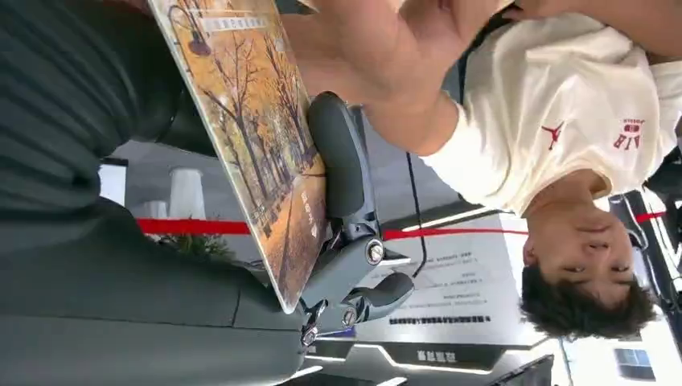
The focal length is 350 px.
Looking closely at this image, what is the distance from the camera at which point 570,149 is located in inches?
27.30

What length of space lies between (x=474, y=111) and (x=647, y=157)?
1.254ft

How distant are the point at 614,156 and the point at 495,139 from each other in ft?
0.85

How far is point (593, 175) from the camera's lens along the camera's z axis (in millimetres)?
707

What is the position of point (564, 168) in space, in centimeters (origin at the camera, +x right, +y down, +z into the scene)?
(45.1, -5.5, 69.9)

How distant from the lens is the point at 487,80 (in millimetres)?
687

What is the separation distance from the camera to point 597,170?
0.71 meters

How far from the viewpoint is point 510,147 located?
68.3 centimetres

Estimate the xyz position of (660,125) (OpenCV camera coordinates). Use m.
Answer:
(0.662, -0.146, 0.715)

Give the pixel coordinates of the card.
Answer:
[258, 137]

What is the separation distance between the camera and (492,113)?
2.232 feet

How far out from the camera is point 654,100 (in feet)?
2.28

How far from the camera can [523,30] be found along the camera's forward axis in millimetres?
674
